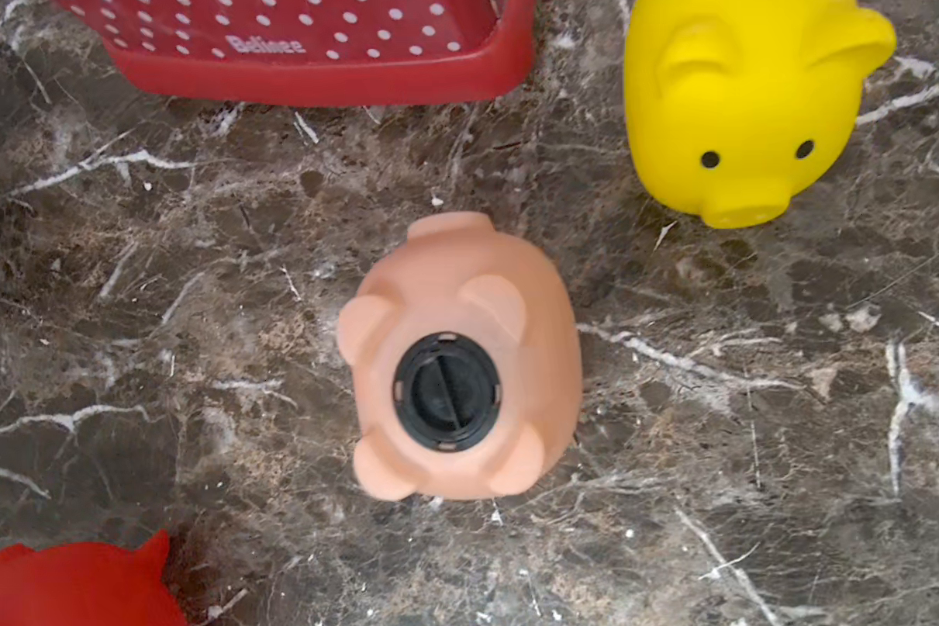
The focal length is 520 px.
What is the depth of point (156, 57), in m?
0.314
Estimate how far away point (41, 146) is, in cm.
37.2
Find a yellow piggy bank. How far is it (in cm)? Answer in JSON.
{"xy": [757, 46], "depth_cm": 18.9}
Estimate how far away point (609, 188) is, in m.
0.299
